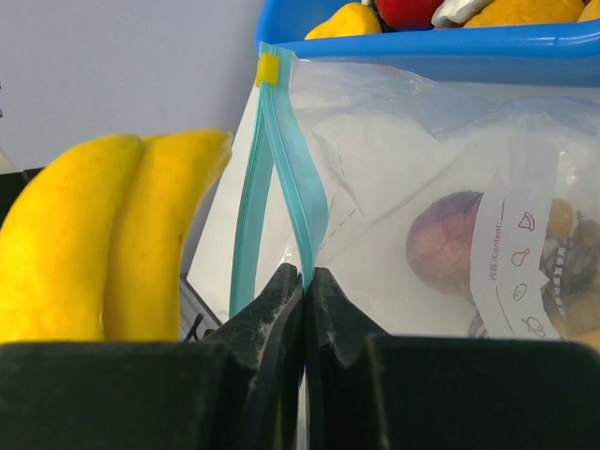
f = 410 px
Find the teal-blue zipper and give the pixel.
287,169
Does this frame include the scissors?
No.
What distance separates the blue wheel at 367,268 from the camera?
The camera can't see the blue wheel from here.
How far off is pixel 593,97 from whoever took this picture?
29.4cm.
